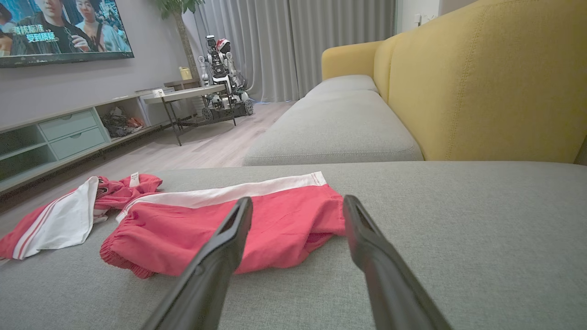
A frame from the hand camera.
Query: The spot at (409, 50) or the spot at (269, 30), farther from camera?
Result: spot at (269, 30)
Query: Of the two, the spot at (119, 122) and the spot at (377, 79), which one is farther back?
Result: spot at (119, 122)
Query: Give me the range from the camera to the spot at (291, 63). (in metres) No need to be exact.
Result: 3.5
